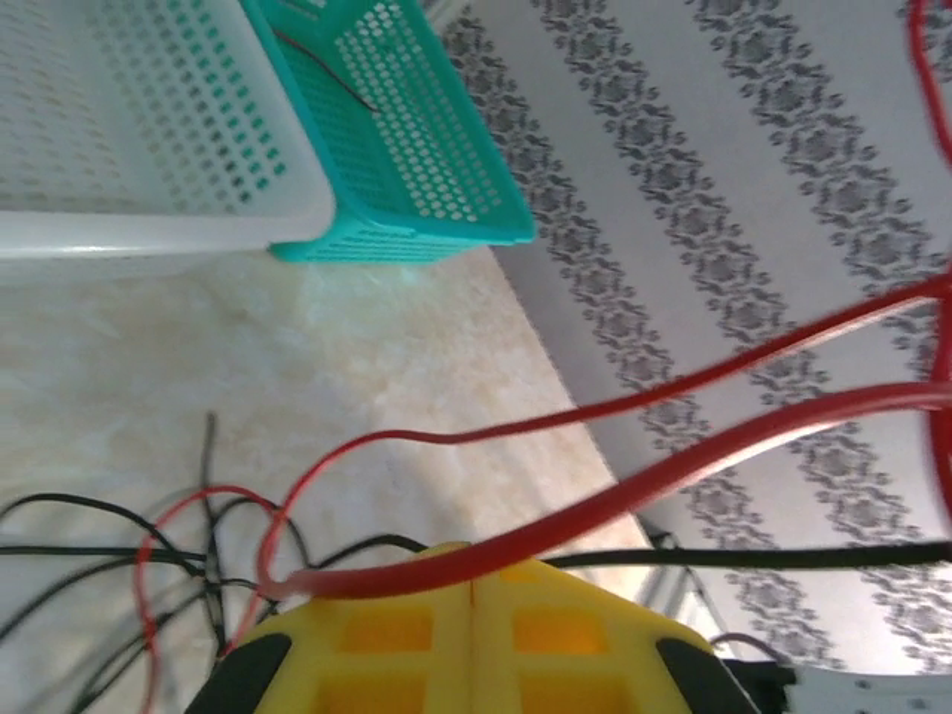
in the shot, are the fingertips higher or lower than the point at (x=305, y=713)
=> The fingertips are higher in the shot.
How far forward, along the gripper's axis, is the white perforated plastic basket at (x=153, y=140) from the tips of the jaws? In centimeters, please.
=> About 30.7 centimeters along the axis.
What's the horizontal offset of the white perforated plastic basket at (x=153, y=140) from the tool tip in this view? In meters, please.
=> Maybe 0.194 meters to the left.
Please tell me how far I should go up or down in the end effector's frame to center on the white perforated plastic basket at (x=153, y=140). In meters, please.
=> You'd move 0.038 meters up.
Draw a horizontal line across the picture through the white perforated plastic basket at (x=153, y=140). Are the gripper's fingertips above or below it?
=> In the picture, the gripper's fingertips are below the white perforated plastic basket at (x=153, y=140).
